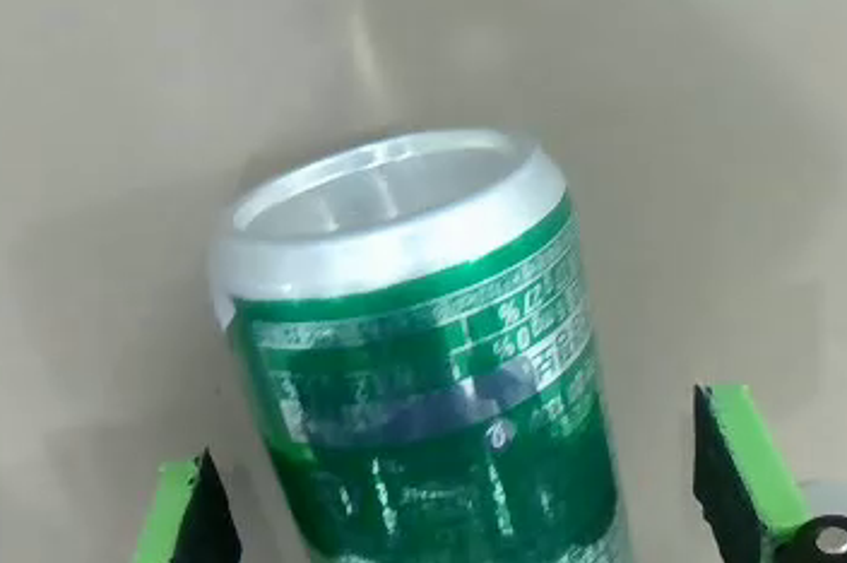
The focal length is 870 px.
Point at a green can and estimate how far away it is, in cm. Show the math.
Position in the image: (439, 429)
Endpoints: (273, 468), (606, 413)
Apparent span = √((606 - 273)² + (468 - 413)²) = 338 px
Actual span ≈ 4.8 cm
Depth = focal length · actual span / apparent span = 870 · 4.8 / 338 = 12.4 cm
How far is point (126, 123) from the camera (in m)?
0.146
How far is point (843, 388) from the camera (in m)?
0.175
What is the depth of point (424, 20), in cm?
14.8
